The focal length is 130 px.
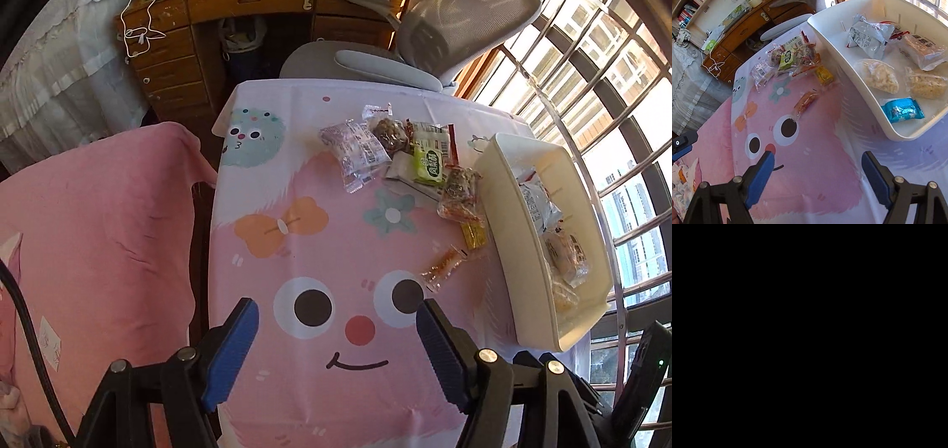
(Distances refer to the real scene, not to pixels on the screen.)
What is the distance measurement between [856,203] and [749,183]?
0.19 meters

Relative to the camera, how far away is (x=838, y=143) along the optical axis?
0.22 meters

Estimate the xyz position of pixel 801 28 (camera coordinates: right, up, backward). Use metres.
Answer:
(-0.034, 0.298, -0.405)

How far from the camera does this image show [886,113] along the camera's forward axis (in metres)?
0.18

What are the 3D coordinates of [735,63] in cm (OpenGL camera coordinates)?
(-76.0, 49.5, -111.3)

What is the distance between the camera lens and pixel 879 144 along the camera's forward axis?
0.624 feet

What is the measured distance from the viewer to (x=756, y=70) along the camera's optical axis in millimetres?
351

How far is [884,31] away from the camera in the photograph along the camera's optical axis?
0.20 m

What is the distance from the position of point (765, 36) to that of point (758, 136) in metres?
0.41

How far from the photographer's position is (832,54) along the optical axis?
258mm

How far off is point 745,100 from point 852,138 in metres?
0.34

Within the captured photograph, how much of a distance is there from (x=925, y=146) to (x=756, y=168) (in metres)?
0.24

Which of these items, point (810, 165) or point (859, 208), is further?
point (810, 165)

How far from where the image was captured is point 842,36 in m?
0.30

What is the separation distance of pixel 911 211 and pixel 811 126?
25.4cm

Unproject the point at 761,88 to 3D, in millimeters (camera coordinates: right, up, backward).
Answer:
(-145, 71, -372)

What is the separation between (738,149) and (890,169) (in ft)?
1.25

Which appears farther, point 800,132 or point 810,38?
point 810,38

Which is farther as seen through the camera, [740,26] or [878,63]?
[740,26]

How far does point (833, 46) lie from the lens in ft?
0.61

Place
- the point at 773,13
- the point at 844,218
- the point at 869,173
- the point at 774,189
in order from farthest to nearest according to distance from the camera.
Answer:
the point at 773,13, the point at 774,189, the point at 844,218, the point at 869,173

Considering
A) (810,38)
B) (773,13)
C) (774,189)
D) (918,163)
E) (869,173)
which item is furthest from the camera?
(773,13)

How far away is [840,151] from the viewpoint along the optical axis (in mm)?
216
